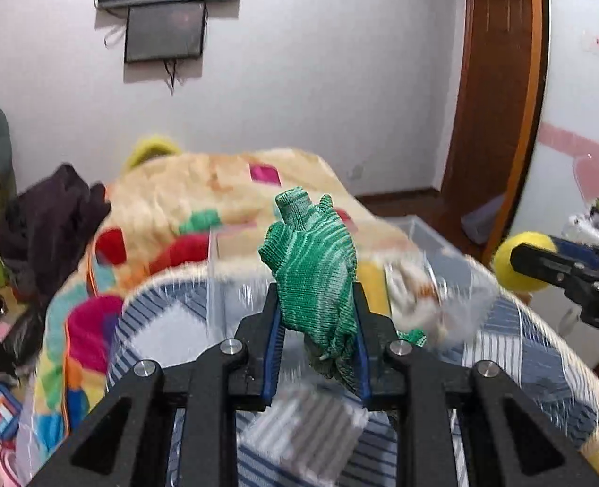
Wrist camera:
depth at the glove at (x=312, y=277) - 0.10 meters.
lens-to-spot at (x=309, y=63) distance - 1.40 meters.
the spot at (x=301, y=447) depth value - 0.18 meters.
